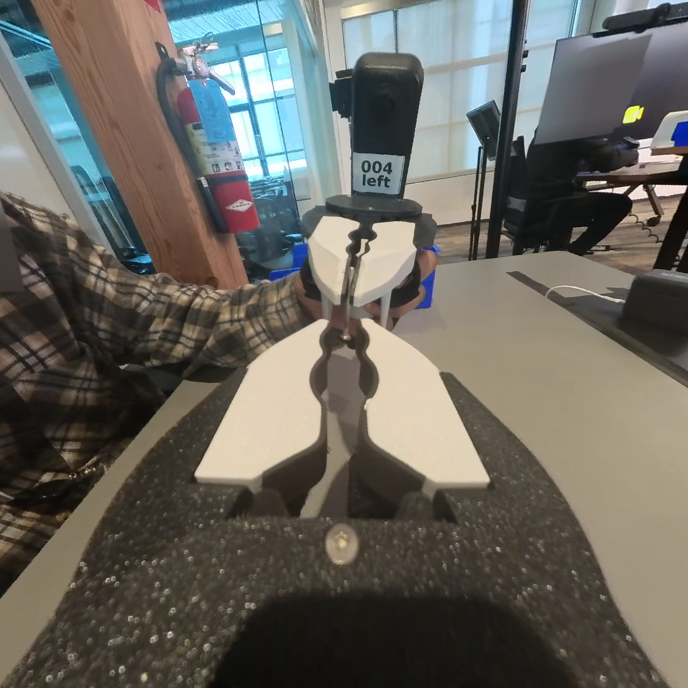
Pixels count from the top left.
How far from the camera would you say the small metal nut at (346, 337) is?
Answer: 16.7 cm
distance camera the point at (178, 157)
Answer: 65.7 cm
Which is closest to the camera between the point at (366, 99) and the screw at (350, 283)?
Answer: The screw at (350, 283)
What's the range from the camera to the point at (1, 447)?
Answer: 27.7 cm
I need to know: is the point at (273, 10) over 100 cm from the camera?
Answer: Yes
